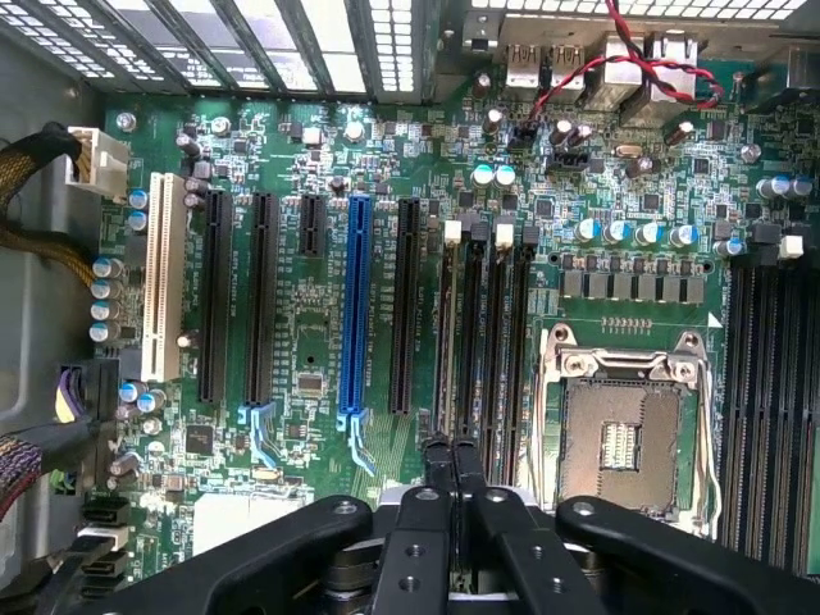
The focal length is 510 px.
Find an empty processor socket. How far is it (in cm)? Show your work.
Location: (622, 437)
Edge pixels: (565, 441), (677, 448)
Apparent size = sqrt((677 - 565)^2 + (448 - 441)^2) = 112 px
Actual size ≈ 4.9 cm
Distance = focal length * actual size / apparent size = 510 * 4.9 / 112 = 22.3 cm
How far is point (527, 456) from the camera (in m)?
0.215
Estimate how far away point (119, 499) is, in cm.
21.9
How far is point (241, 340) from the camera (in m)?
0.218
